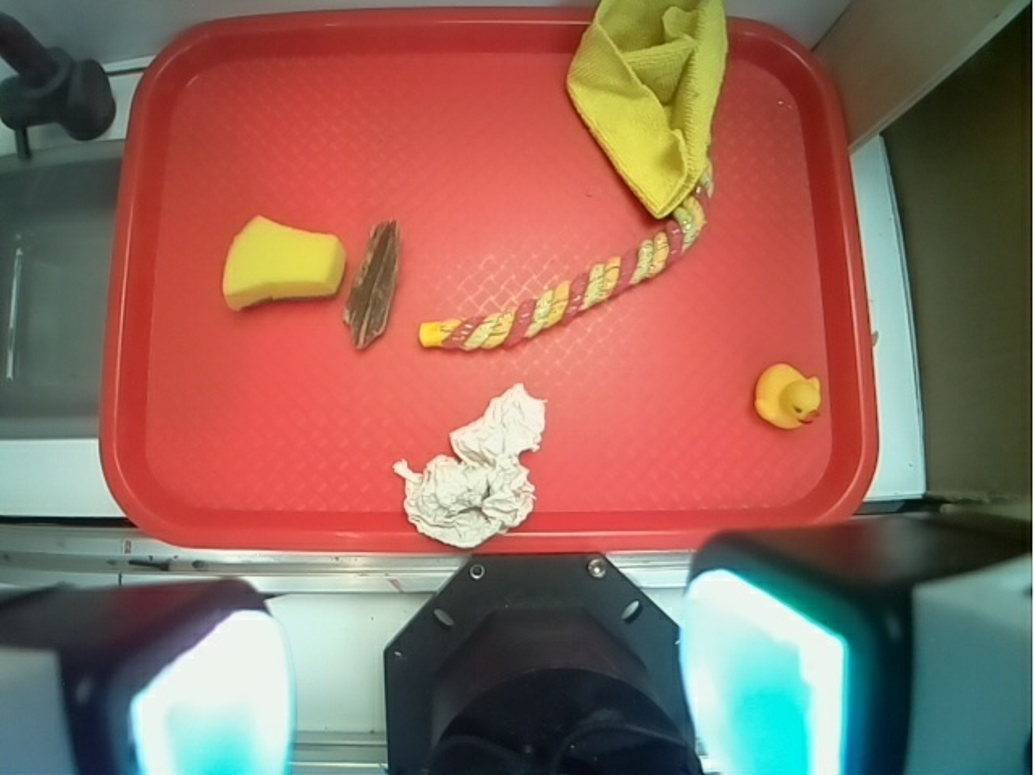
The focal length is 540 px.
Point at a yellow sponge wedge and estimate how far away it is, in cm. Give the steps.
Location: (281, 262)
Edges: (225, 267), (343, 249)
Span in the image = sqrt((343 - 225)^2 + (267 - 249)^2) = 119 px
Real span: about 6.1 cm
Distance from the camera = focal length * real span / span in the image = 540 * 6.1 / 119 = 27.7 cm
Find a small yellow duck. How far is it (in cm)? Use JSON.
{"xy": [786, 396], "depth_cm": 27.6}
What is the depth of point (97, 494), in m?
0.288
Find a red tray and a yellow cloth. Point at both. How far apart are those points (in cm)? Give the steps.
Red tray: at (176, 402), depth: about 28.8 cm
Yellow cloth: at (651, 89), depth: about 29.9 cm
Offset across the image: about 32.2 cm
Depth offset = 29.9 - 28.8 = 1.1 cm
Total distance = sqrt(offset across the image^2 + depth offset^2) = sqrt(32.2^2 + 1.1^2) = 32.2 cm
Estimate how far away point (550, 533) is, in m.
0.273
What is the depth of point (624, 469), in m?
0.289
